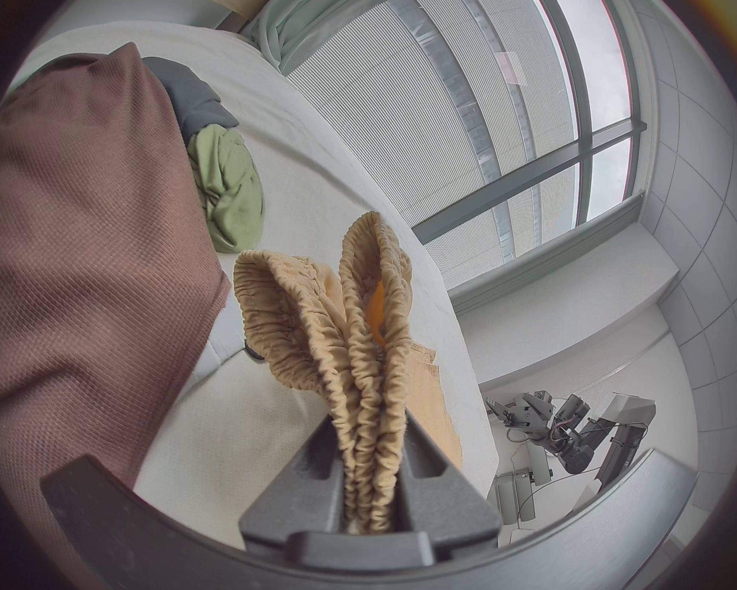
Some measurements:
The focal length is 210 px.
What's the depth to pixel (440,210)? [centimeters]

roughly 141.1 centimeters

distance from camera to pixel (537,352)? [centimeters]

roughly 157.0 centimeters

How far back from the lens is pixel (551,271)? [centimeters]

roughly 168.7 centimeters

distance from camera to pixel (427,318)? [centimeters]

roughly 62.2 centimeters

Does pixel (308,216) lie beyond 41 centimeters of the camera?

no

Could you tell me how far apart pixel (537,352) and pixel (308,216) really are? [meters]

roughly 2.218 meters

